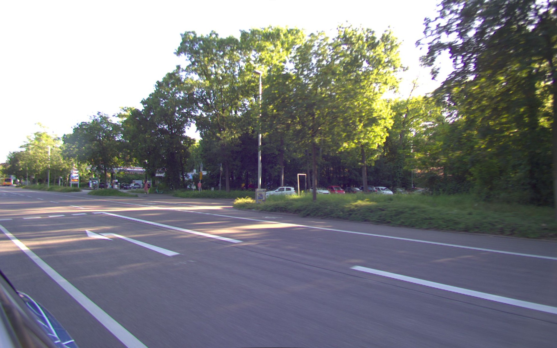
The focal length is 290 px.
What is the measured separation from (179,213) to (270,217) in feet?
16.4

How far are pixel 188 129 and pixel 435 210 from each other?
3354 cm

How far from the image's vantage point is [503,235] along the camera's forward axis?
29.3ft

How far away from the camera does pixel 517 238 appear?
8.59 meters

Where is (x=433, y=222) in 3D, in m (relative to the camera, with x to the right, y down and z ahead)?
(5.72, 1.73, 10.39)

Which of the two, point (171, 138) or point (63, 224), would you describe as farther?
point (171, 138)

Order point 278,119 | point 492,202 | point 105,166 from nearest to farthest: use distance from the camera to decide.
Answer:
1. point 278,119
2. point 492,202
3. point 105,166

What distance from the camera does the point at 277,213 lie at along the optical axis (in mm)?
15434

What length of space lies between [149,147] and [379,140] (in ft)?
90.7

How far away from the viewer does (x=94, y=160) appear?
35.3 metres

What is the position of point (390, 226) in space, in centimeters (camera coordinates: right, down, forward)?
(446, 201, 1114)

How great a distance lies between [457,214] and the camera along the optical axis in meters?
10.4

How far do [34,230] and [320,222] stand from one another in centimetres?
995

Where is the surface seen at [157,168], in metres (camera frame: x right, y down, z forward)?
(-18.06, -0.64, 45.01)

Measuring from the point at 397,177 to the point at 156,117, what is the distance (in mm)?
38220

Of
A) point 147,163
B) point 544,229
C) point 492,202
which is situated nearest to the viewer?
point 544,229

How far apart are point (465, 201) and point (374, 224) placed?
902 cm

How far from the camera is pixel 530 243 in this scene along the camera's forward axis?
7943 millimetres

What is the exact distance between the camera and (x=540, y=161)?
14.5 m

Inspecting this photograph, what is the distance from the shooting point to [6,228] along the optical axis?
946 centimetres

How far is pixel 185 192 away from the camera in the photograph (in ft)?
133

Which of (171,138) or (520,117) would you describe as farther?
(171,138)

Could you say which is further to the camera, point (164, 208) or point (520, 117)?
point (164, 208)
